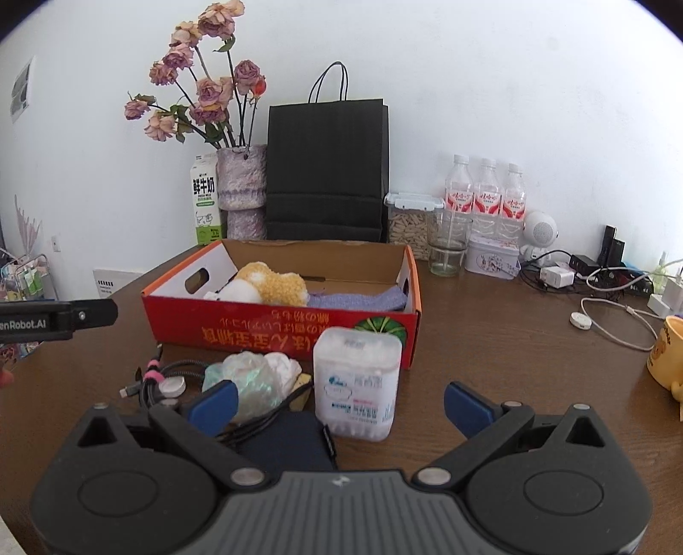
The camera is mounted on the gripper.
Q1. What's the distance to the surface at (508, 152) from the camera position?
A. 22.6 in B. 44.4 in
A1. A

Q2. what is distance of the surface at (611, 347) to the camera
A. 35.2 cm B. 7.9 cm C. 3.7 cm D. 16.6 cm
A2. A

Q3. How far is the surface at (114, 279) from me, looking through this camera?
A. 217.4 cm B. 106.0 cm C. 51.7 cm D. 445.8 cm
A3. B

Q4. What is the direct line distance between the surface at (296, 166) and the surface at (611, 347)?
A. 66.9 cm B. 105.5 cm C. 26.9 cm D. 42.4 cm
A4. A

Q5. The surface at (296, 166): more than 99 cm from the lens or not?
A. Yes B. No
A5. B

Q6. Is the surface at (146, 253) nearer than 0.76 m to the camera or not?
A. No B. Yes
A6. A

